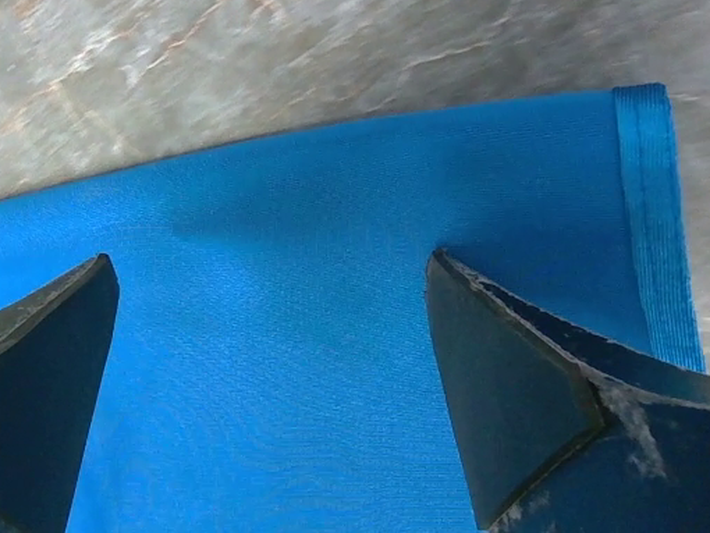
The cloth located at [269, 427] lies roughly 6.1cm from the fingertips.
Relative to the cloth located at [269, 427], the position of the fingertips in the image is higher.
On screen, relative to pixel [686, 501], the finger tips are higher.
